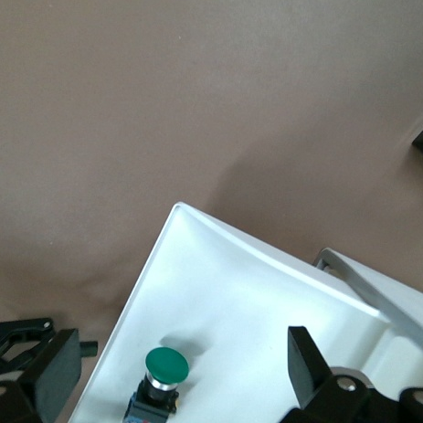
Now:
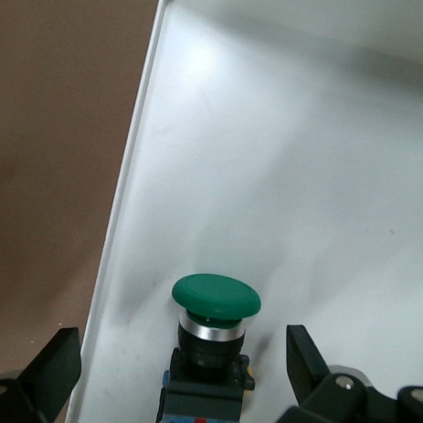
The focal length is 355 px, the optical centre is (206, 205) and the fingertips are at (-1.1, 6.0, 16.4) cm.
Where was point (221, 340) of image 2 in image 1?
[163, 389]
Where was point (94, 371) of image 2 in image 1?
[92, 389]
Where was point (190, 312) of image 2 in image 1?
[151, 373]
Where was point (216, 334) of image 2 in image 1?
[161, 386]
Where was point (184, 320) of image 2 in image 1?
[147, 374]
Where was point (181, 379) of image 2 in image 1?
[140, 401]
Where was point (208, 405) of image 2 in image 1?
[151, 416]
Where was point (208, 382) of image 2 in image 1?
[153, 405]
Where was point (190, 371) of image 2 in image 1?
[146, 398]
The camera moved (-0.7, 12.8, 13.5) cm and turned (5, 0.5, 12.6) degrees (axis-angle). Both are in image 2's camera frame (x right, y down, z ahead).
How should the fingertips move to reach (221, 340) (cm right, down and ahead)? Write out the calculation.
In image 1: (163, 389)
Lens distortion: small
With the camera's turn undone = (163, 389) rotated by (-5, -0.5, -12.6) degrees = (204, 436)
Shift in y = 436 - 340 = 96 px
Pixels from centre = 436 - 205 = 231 px
Depth = (focal length * move down - pixels from centre * move ahead) / shift = (355 * 12.8 - 231 * 13.5) / 96 = (4544 - 3118.5) / 96 = 1425.5 / 96 = 14.8 cm
Right of the camera = (x - centre x) * depth / focal length = (221 - 206) * 14.8 / 355 = 0.6 cm
Down from the camera = (y - centre y) * depth / focal length = (340 - 205) * 14.8 / 355 = 5.6 cm
From the fingertips = (right, down, depth) - fingertips = (0.6, 5.6, 14.8) - (-1.1, 6.0, 16.4) = (1.7, -0.4, -1.6) cm
Between the fingers? yes
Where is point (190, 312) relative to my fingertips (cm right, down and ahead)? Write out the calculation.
In image 1: (151, 373)
Lens distortion: small
With the camera's turn undone = (151, 373) rotated by (-5, -0.5, -12.6) degrees = (188, 422)
Shift in y = 422 - 312 = 110 px
Pixels from centre = 422 - 205 = 217 px
Depth = (focal length * move down - pixels from centre * move ahead) / shift = (355 * 12.8 - 217 * 13.5) / 110 = (4544 - 2929.5) / 110 = 1614.5 / 110 = 14.7 cm
Right of the camera = (x - centre x) * depth / focal length = (190 - 206) * 14.7 / 355 = -0.7 cm
Down from the camera = (y - centre y) * depth / focal length = (312 - 205) * 14.7 / 355 = 4.4 cm
From the fingertips = (right, down, depth) - fingertips = (-0.7, 4.4, 14.7) - (-1.1, 6.0, 16.4) = (0.4, -1.6, -1.7) cm
Between the fingers? maybe
